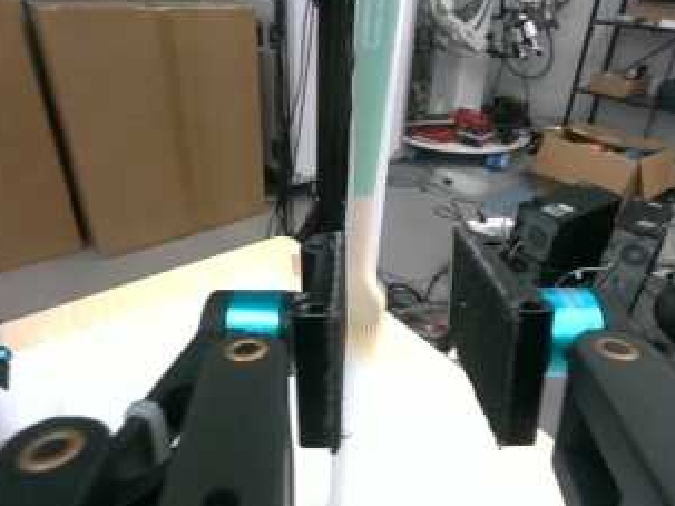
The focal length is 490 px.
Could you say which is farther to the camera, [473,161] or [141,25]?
[473,161]

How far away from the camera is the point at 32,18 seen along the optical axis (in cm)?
160.0

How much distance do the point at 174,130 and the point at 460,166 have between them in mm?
1686

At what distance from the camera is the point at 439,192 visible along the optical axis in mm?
2542

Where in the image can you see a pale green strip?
[368, 210]

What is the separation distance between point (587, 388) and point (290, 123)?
6.800 ft

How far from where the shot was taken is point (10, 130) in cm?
168.8

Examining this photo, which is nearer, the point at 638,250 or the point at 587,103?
the point at 638,250

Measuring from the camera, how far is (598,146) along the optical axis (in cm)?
248.0

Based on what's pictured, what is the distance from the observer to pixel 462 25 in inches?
106.74

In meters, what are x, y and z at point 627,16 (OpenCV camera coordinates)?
(1.602, -1.306, 2.623)

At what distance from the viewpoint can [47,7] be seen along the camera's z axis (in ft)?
5.047

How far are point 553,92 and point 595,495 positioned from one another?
351.0cm

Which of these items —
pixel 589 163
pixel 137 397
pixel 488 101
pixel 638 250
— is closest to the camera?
pixel 137 397

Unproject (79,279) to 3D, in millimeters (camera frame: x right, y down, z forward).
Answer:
(-987, 103, 1861)

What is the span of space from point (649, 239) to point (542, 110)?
1978 millimetres

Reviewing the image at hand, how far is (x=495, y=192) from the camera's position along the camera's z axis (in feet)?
8.407

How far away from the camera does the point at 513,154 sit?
9.873 ft
